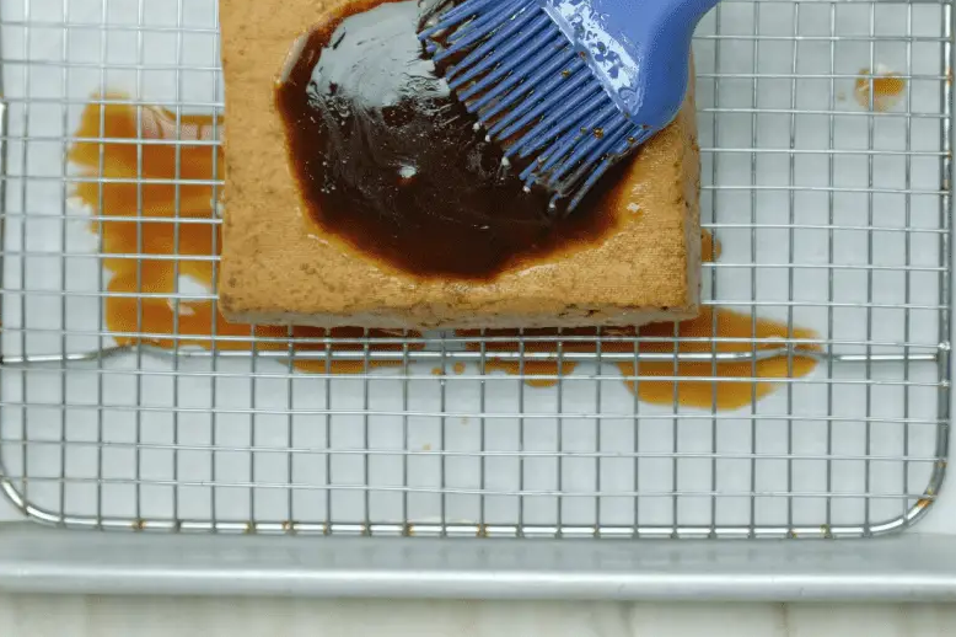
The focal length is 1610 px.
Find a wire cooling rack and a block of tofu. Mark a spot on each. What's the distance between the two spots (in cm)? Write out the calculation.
Wire cooling rack: at (444, 415), depth ≈ 40.7 cm
Block of tofu: at (350, 277), depth ≈ 38.7 cm
Difference in the image plane ≈ 4.2 cm
Depth difference = 40.7 − 38.7 = 2.0 cm
Total distance = √(difference in the image plane² + depth difference²) = √(4.2² + 2.0²) = 4.7 cm
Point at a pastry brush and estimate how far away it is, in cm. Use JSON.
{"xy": [639, 3], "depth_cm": 37.0}
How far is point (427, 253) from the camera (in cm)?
38.6
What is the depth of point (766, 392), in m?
0.421
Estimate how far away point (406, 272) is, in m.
0.386
